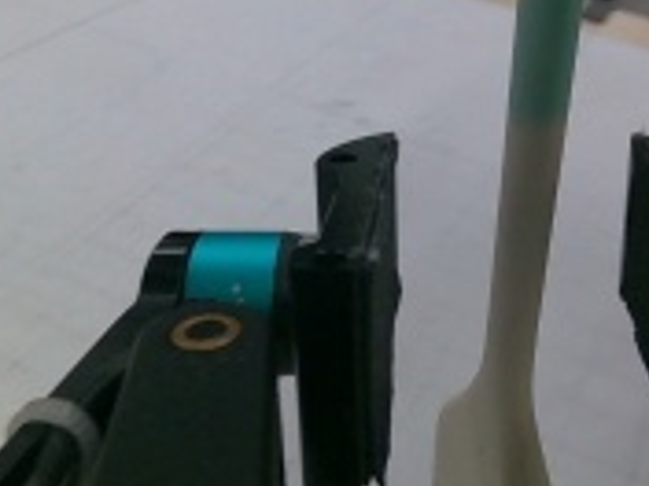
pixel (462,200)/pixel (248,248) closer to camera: pixel (248,248)
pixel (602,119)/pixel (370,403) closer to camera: pixel (370,403)
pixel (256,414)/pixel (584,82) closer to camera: pixel (256,414)
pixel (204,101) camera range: 40.5 centimetres
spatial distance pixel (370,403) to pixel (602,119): 37.7 centimetres
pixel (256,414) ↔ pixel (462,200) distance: 30.2 centimetres
